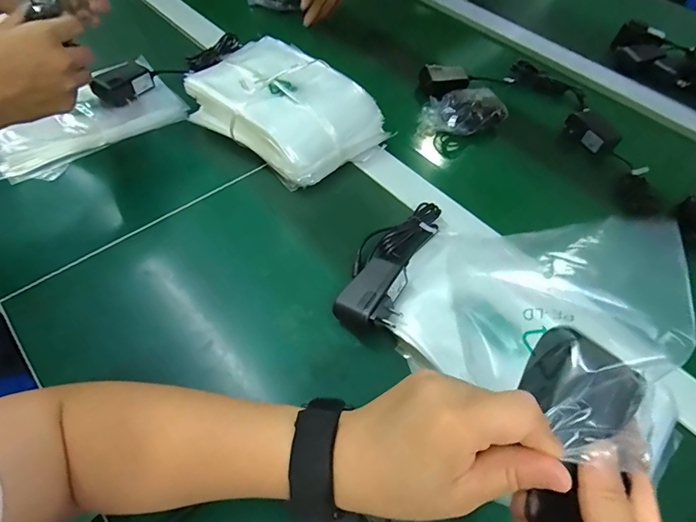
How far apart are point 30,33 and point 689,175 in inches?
30.60

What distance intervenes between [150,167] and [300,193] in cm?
20.5

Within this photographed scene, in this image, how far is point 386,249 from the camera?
0.437 meters

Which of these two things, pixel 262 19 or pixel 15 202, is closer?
pixel 15 202

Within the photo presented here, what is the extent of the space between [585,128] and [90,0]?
0.651 meters

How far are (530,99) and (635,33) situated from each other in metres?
0.235

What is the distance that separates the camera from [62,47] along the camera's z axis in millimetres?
383

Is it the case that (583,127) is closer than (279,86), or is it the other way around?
(279,86)

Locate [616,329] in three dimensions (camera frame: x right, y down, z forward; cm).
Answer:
(14.3, 3.6, 21.8)

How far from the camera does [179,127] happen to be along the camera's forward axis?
1.836 ft

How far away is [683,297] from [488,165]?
0.528m

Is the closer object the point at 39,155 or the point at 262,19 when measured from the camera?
the point at 39,155

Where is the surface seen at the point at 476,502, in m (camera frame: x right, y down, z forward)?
(0.060, 0.113, 0.192)

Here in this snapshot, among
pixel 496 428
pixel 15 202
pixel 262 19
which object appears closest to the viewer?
pixel 496 428

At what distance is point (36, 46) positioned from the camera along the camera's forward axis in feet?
1.192

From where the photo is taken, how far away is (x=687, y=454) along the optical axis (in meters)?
0.445

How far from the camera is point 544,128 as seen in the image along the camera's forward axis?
705mm

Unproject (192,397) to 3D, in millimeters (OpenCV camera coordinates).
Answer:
(-102, 90, 269)

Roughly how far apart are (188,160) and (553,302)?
0.480 meters

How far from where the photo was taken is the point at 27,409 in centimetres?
25.0

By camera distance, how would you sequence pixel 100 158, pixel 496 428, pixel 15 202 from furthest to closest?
pixel 100 158 > pixel 15 202 > pixel 496 428

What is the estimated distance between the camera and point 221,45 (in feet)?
2.153

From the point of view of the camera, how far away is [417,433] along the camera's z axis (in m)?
0.190
